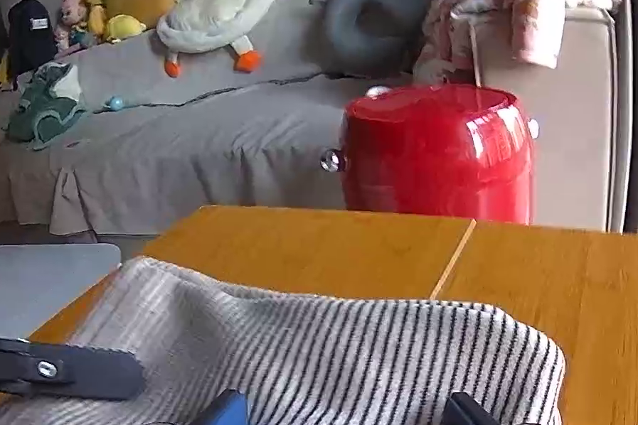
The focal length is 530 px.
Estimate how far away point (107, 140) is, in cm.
134.5
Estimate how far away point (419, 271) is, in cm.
34.0
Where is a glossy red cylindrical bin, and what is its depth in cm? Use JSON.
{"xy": [452, 151], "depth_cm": 57.7}
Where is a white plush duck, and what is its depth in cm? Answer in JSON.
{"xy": [220, 6], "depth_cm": 148.8}
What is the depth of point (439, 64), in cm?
91.3
